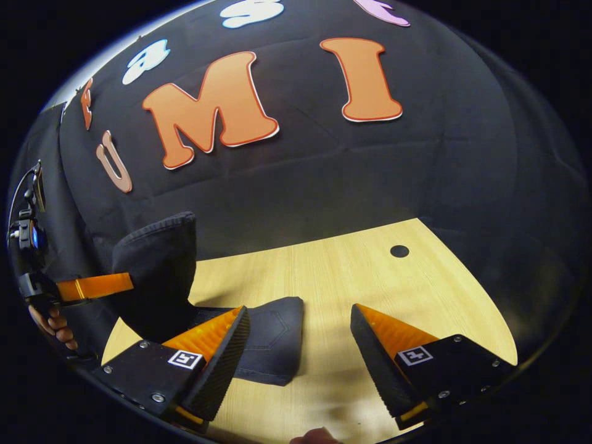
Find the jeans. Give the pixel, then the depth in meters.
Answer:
(269, 339), 0.320 meters

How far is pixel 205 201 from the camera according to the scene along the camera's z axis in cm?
56.1

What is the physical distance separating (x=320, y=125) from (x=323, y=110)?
0.05 meters

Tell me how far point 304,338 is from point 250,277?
28.0 cm

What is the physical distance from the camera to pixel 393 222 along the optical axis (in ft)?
1.97

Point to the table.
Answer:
(367, 277)

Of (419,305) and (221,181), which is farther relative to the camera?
(221,181)

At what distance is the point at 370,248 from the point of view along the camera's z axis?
1.791 ft

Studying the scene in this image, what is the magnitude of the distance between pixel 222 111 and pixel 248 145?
0.419 ft

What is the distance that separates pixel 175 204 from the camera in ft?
1.87

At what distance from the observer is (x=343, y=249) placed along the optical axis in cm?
57.5

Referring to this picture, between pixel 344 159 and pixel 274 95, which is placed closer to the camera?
pixel 274 95

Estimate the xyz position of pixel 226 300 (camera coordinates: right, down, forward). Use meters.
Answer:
(-0.188, 0.241, 0.474)

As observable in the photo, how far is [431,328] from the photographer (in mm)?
261

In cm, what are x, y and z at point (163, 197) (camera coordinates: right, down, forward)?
(-44.6, -9.6, 55.4)

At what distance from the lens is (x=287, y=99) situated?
15.04 inches

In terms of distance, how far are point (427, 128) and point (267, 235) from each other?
0.61 m

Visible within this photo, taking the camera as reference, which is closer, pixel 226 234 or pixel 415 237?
pixel 415 237

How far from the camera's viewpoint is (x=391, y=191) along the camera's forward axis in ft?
1.74
